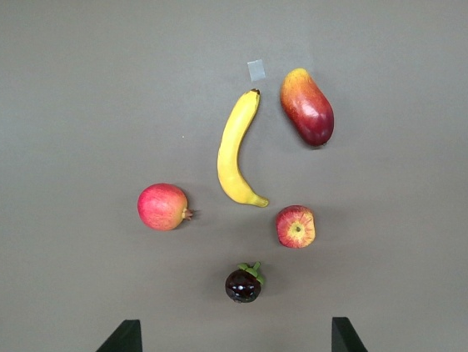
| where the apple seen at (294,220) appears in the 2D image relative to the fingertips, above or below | above |
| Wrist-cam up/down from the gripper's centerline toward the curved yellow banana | up |
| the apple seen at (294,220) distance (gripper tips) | 35.1 cm |
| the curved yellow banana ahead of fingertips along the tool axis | 37.2 cm |
